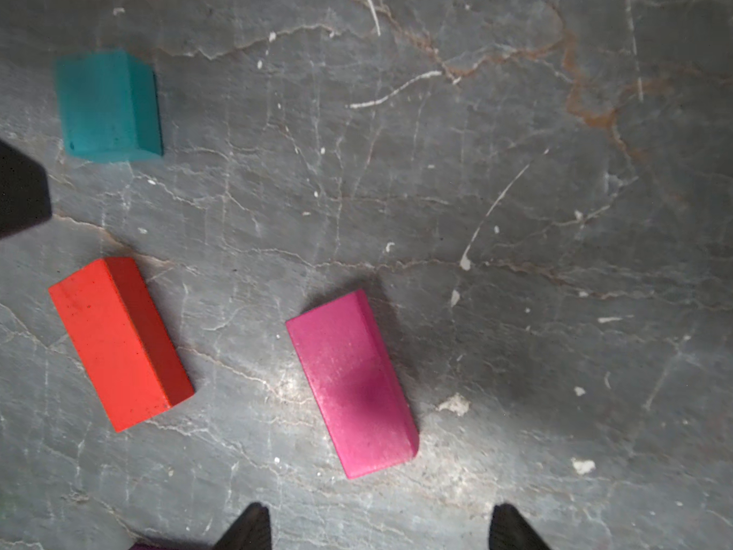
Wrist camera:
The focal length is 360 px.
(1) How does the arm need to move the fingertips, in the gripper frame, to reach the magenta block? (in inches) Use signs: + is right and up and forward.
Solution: -0.5, +0.4, +1.7
